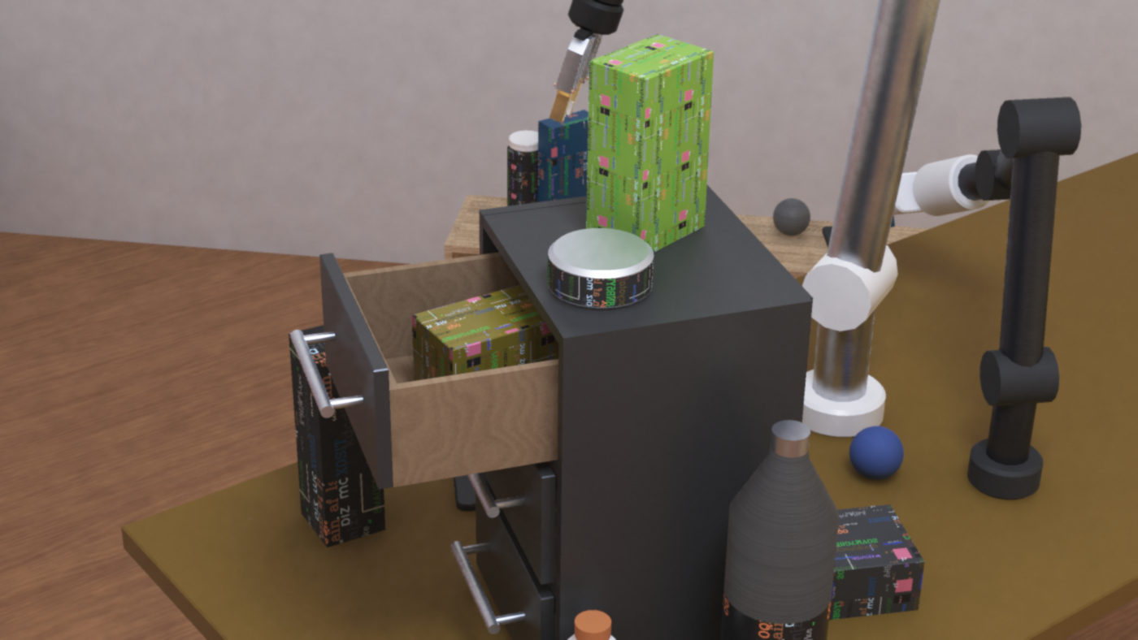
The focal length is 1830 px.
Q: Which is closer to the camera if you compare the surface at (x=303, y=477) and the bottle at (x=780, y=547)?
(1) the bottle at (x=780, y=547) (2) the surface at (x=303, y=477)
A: (1)
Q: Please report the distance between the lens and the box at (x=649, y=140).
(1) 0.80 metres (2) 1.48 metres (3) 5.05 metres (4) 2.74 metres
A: (2)
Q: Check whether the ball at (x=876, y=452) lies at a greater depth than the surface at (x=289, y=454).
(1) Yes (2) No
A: (2)
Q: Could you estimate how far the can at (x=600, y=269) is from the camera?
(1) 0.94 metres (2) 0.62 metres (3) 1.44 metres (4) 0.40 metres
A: (3)
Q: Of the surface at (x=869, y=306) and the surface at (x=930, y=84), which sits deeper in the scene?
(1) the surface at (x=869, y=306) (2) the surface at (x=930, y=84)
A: (2)
